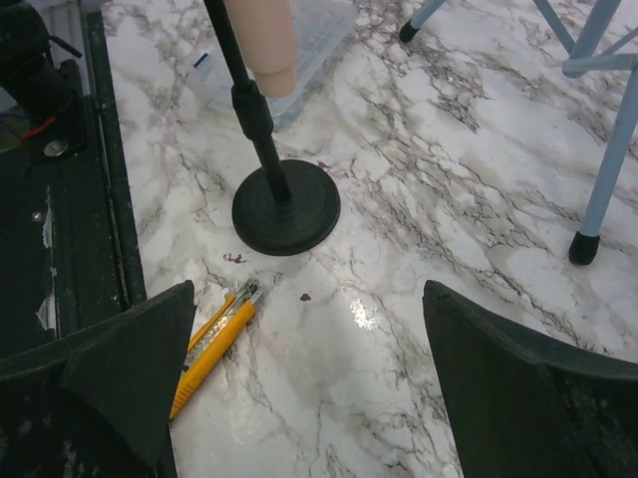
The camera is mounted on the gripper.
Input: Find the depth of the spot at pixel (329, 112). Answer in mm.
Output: 464 mm.
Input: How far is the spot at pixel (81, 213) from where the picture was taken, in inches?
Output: 17 in.
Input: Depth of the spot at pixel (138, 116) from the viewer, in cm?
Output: 51 cm.
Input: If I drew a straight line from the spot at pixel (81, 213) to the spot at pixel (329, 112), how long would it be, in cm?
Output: 31 cm.
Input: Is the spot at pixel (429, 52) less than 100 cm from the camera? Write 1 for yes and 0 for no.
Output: 1
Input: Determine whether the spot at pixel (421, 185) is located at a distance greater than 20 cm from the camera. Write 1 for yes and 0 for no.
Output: 1
